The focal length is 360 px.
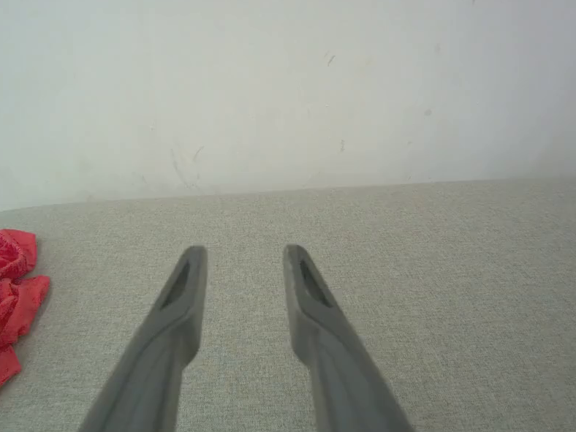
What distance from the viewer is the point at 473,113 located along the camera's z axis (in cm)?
55.9

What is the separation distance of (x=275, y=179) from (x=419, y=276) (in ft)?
1.106

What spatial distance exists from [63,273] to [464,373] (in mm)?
331

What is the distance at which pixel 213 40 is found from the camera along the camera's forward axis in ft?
1.525

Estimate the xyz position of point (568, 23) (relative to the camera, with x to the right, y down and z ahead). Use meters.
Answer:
(0.379, -0.261, 0.499)

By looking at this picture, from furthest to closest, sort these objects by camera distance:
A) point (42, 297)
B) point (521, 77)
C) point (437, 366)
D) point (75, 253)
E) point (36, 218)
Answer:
point (521, 77) → point (36, 218) → point (75, 253) → point (42, 297) → point (437, 366)

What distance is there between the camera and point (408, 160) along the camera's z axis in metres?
0.596

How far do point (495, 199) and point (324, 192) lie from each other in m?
0.191

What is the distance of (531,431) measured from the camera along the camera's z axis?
201 millimetres

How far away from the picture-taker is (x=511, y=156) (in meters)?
0.609

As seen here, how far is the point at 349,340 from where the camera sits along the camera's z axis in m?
0.079

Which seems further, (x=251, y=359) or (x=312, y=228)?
(x=312, y=228)

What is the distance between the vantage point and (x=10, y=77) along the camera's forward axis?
45.7 centimetres

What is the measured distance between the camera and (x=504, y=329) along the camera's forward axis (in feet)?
0.840

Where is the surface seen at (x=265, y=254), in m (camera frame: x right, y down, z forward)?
(-0.021, 0.036, 0.325)

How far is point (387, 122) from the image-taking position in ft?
1.820

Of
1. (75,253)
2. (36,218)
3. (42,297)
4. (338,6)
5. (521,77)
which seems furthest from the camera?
(521,77)

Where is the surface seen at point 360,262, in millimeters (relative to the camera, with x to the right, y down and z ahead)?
(62, 41, 313)

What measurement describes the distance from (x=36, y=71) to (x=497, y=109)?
66.7 centimetres

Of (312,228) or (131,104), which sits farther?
(131,104)

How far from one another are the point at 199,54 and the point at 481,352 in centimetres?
45.8

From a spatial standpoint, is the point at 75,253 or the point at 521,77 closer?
the point at 75,253

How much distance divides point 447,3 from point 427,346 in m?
0.439
